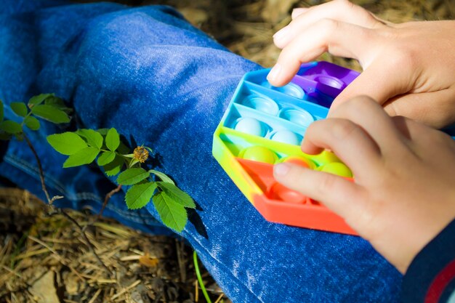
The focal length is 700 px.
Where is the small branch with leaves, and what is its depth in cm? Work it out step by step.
Position in the image: (126, 171)
Endpoints: (65, 132), (187, 215)
Apparent size = sqrt((187 - 65)**2 + (215 - 132)**2) = 148 px
Actual size ~ 9.8 cm
Depth = focal length * actual size / apparent size = 700 * 9.8 / 148 = 46.4 cm
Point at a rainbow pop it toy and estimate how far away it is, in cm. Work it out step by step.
Position in the image: (280, 140)
Endpoints: (278, 221), (303, 65)
Apparent size = sqrt((303 - 278)**2 + (221 - 65)**2) = 158 px
Actual size ~ 10.5 cm
Depth = focal length * actual size / apparent size = 700 * 10.5 / 158 = 46.5 cm
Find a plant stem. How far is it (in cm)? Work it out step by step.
Position in the image: (62, 211)
Endpoints: (22, 131), (108, 273)
Apparent size = sqrt((108 - 22)**2 + (273 - 131)**2) = 166 px
Actual size ~ 11.8 cm
Depth = focal length * actual size / apparent size = 700 * 11.8 / 166 = 49.8 cm
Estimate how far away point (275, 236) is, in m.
0.443
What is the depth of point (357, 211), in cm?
38.5
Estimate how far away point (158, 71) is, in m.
0.518
